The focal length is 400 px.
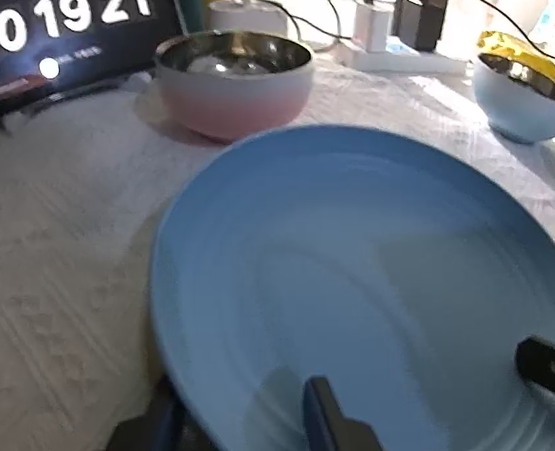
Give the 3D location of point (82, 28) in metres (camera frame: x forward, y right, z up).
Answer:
(0.334, -0.186, 0.206)

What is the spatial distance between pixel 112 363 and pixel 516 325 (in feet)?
0.62

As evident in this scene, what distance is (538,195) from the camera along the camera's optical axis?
0.980 feet

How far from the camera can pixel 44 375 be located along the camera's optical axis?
0.502 ft

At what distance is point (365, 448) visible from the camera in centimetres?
8.0

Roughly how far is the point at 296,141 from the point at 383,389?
0.12 meters

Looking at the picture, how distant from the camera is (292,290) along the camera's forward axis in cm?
16.1

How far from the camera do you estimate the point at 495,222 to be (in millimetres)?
194

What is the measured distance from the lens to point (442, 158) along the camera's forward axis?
0.21 meters

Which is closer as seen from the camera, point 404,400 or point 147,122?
point 404,400

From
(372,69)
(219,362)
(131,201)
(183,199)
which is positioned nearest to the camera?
(219,362)

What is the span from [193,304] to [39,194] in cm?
18.2

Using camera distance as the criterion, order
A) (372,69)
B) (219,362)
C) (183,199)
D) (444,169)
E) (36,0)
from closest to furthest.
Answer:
1. (219,362)
2. (183,199)
3. (444,169)
4. (36,0)
5. (372,69)

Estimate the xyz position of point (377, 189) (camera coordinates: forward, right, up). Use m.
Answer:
(0.203, 0.051, 0.019)

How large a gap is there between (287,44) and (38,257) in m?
0.25

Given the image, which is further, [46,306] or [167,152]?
[167,152]

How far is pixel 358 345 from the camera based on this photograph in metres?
0.15

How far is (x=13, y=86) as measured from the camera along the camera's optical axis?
30.9 centimetres

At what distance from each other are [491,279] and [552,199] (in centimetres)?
19.3

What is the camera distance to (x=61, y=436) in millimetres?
134

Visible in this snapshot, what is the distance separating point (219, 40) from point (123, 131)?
0.363ft

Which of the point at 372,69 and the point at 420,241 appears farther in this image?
the point at 372,69

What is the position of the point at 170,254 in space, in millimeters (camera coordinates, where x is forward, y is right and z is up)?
(140, -38, -10)
